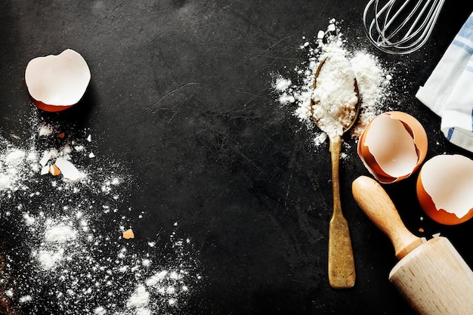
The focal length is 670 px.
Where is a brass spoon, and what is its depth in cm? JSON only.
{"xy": [338, 220], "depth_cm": 46.4}
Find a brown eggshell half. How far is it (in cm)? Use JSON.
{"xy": [415, 139], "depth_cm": 44.9}
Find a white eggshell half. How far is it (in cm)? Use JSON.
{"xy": [57, 78], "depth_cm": 46.8}
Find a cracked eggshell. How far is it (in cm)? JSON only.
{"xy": [393, 146], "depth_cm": 45.0}
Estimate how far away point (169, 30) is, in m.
0.485
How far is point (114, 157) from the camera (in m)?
0.480
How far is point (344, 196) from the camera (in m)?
0.471
